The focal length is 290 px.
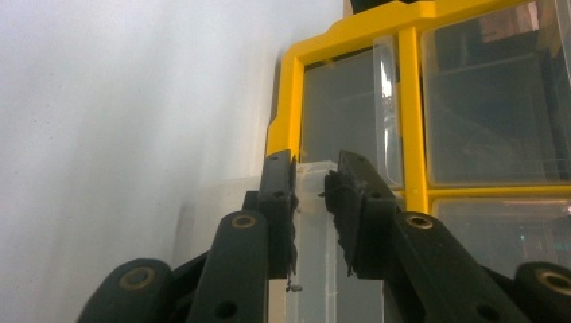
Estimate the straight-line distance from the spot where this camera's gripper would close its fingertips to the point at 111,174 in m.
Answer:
0.096

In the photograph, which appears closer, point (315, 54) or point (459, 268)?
point (459, 268)

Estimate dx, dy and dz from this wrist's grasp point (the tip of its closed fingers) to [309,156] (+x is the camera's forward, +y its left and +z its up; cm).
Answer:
(12.1, -1.1, 1.2)

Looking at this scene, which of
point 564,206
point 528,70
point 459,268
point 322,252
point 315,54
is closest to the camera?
point 459,268

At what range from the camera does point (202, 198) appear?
18.4 centimetres

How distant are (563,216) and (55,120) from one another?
0.242 meters

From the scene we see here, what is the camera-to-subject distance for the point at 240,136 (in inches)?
8.59

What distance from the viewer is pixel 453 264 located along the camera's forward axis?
0.054 m

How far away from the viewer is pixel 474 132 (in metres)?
0.176

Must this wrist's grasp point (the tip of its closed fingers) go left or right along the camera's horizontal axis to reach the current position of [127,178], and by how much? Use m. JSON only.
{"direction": "left", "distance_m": 0.087}

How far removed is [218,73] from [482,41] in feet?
0.574

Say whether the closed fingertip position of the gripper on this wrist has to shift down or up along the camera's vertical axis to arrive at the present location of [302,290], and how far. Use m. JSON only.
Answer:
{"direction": "down", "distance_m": 0.030}

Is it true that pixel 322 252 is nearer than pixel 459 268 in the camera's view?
No

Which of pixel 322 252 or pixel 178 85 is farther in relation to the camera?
pixel 178 85

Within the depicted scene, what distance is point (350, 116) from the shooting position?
0.732 feet

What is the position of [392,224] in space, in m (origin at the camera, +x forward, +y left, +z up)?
(0.067, -0.025, -0.014)

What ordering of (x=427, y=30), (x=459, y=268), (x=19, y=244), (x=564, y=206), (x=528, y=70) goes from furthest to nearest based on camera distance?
(x=427, y=30) → (x=528, y=70) → (x=564, y=206) → (x=19, y=244) → (x=459, y=268)

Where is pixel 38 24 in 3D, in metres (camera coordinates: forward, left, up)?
(0.120, 0.102, 0.057)

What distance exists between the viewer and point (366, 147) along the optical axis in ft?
0.683

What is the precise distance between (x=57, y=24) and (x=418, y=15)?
0.687 ft

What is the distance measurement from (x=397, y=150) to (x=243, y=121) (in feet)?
0.368

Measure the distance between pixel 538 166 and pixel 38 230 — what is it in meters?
0.238

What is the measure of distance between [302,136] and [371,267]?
0.176 meters

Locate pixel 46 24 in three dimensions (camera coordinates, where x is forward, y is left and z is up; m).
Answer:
(0.122, 0.100, 0.058)

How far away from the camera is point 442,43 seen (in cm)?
19.9

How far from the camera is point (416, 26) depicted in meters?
0.205

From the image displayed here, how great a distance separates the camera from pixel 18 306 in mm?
108
